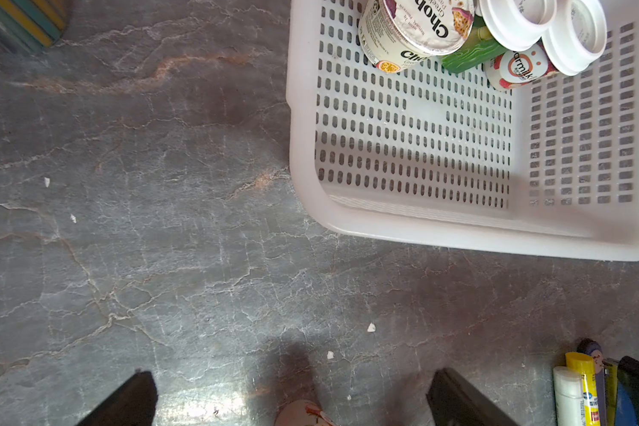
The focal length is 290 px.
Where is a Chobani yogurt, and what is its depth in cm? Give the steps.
Position in the image: (417, 18)
Opposite edges: (360, 19), (472, 19)
Size in the image = 472 − 360 = 112 px
Real size ≈ 9.5 cm
Distance from the camera = focal length × real size ÷ size in the image = 290 × 9.5 ÷ 112 = 24.6 cm
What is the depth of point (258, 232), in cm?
25.1
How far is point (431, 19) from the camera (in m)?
0.239
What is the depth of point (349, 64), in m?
0.276
